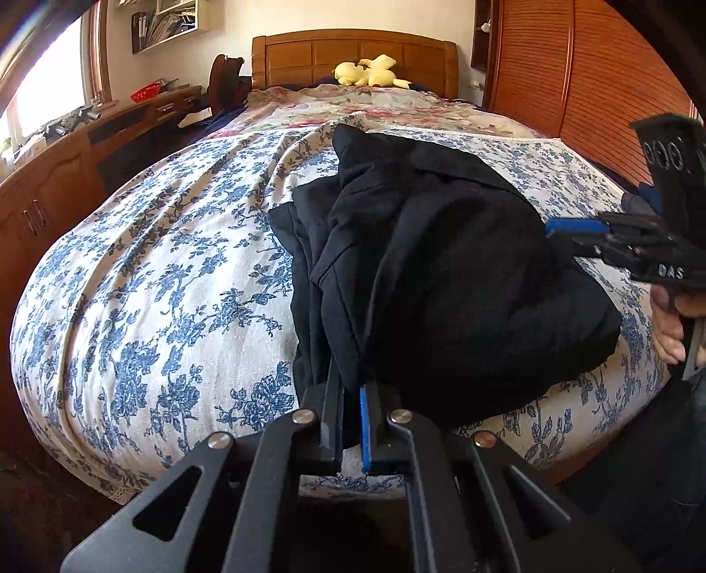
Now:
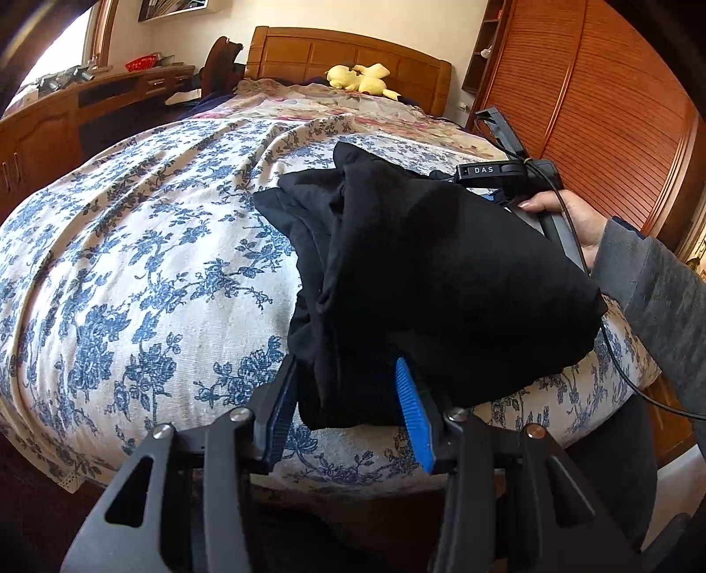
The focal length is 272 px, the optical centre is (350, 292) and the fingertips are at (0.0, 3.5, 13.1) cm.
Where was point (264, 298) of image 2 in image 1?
[274, 324]
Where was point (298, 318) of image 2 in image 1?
[304, 342]
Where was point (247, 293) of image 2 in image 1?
[259, 321]
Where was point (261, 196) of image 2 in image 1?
[276, 214]
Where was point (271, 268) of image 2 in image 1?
[282, 292]
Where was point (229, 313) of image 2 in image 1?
[242, 342]
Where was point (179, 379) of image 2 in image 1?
[203, 404]
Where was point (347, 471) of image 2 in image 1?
[356, 481]
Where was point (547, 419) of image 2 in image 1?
[569, 422]
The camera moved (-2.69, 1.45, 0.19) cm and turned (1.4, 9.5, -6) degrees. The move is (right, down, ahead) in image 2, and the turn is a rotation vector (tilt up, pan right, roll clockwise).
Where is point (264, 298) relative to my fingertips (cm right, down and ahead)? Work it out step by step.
In image 1: (274, 324)
Lens distortion: small
With the camera's turn undone = (274, 324) rotated by (-1.4, -9.5, 6) degrees = (219, 322)
Shift in x = 219 - 264 = -45 px
Pixels from centre = 219 - 350 = -131 px
Depth = (focal length * move right - pixels from centre * move ahead) / shift = (272 * (-2.69) - (-131) * 0.19) / (-45) = (-731.68 - (-24.89)) / (-45) = -706.79 / (-45) = 15.7 cm
Right of the camera = (x - centre x) * depth / focal length = (264 - 350) * 15.7 / 272 = -5.0 cm
Down from the camera = (y - centre y) * depth / focal length = (298 - 292) * 15.7 / 272 = 0.3 cm
Offset = (right, down, depth) - fingertips = (-5.0, 0.3, 15.7) - (0.0, 3.5, 13.1) = (-5.0, -3.2, 2.6) cm
Would the fingertips close on that exact spot? no
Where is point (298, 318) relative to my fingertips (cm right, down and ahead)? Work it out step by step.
In image 1: (304, 342)
Lens distortion: small
With the camera's turn undone = (304, 342) rotated by (-1.4, -9.5, 6) degrees = (250, 344)
Shift in x = 250 - 298 = -48 px
Pixels from centre = 250 - 350 = -100 px
Depth = (focal length * move right - pixels from centre * move ahead) / shift = (272 * (-2.69) - (-100) * 0.19) / (-48) = (-731.68 - (-19)) / (-48) = -712.68 / (-48) = 14.8 cm
Right of the camera = (x - centre x) * depth / focal length = (298 - 350) * 14.8 / 272 = -2.8 cm
Down from the camera = (y - centre y) * depth / focal length = (318 - 292) * 14.8 / 272 = 1.4 cm
Offset = (right, down, depth) - fingertips = (-2.8, 1.4, 14.8) - (0.0, 3.5, 13.1) = (-2.8, -2.1, 1.7) cm
Would the fingertips close on that exact spot? no
